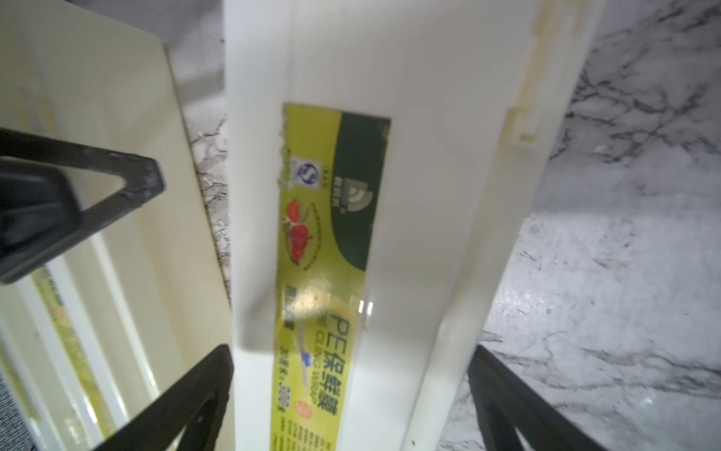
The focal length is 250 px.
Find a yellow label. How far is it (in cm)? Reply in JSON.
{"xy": [334, 152], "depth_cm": 6.7}
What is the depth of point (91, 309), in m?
0.153
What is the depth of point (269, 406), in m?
0.103
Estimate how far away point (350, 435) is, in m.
0.096
